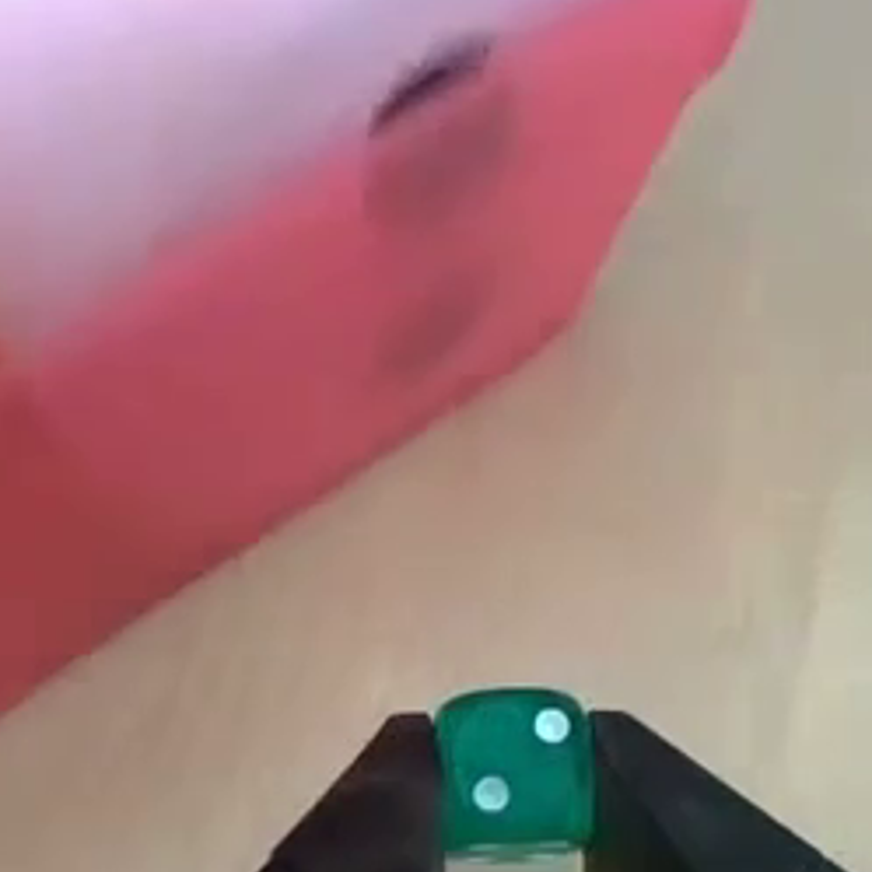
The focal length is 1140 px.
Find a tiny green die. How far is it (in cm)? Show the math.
Pixel: (506, 730)
Edges: (510, 692), (525, 856)
Size in pixels = √((525 − 510)² + (856 − 692)²) = 165 px
Real size ≈ 1.4 cm
Depth = focal length × real size ÷ size in pixels = 1140 × 1.4 ÷ 165 = 9.7 cm
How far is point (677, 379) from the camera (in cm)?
17.9
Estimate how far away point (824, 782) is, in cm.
15.2
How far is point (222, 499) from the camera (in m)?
0.143
